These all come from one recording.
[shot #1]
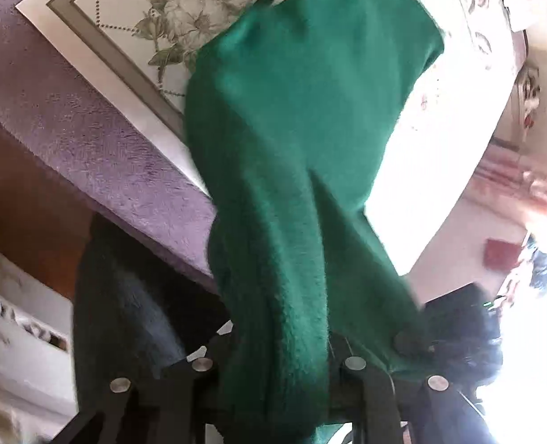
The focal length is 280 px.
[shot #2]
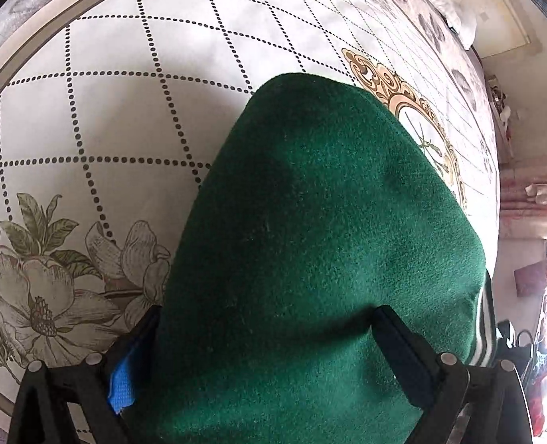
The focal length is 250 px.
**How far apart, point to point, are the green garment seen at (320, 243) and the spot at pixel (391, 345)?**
54 mm.

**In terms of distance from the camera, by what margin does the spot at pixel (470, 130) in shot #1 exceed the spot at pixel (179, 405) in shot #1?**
585 mm.

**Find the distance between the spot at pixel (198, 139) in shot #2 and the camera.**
153 mm.

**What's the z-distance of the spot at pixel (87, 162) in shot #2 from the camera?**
116 mm.

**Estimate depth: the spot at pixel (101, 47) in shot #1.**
184 mm.

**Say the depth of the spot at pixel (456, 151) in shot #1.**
634 mm.

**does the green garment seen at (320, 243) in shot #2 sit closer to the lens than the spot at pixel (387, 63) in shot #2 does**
Yep.

